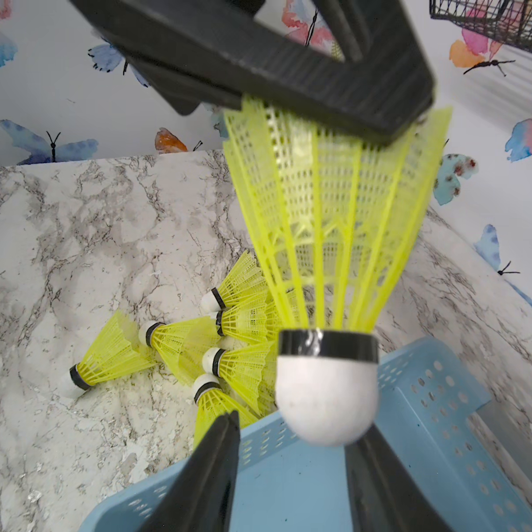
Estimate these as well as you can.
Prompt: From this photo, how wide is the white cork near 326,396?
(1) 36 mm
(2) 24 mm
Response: (2)

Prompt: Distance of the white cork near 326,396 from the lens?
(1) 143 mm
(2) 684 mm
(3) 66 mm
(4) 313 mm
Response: (3)

